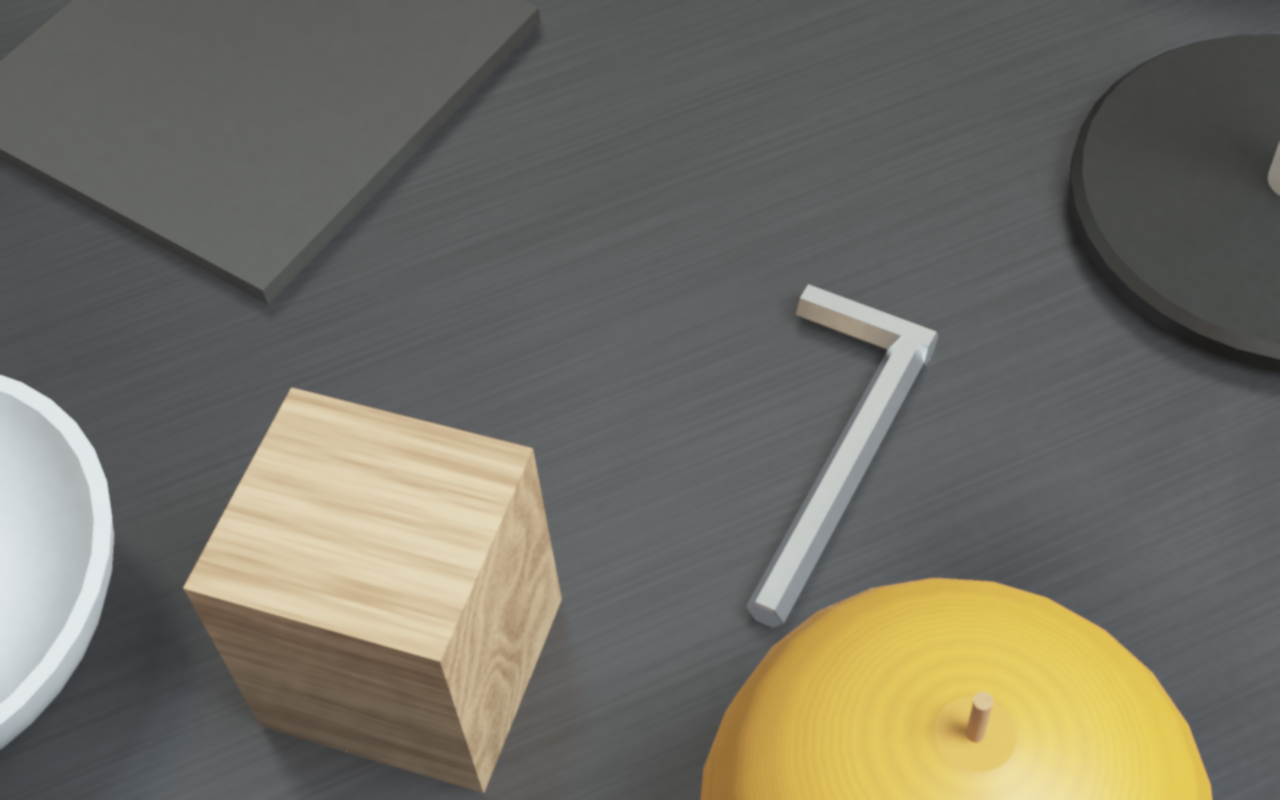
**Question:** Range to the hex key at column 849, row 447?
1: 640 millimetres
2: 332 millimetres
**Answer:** 2

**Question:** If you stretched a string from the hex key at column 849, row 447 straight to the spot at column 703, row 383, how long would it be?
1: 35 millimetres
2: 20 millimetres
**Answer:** 1

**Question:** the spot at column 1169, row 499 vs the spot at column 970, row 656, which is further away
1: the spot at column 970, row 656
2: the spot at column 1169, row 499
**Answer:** 2

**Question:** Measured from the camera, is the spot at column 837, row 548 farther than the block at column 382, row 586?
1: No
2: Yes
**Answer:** 2

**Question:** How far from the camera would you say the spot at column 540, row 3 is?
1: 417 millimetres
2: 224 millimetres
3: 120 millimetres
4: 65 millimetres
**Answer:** 1

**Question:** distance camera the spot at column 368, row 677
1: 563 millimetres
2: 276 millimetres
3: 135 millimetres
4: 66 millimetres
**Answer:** 2

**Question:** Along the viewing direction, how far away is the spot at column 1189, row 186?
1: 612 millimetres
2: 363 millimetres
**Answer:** 2

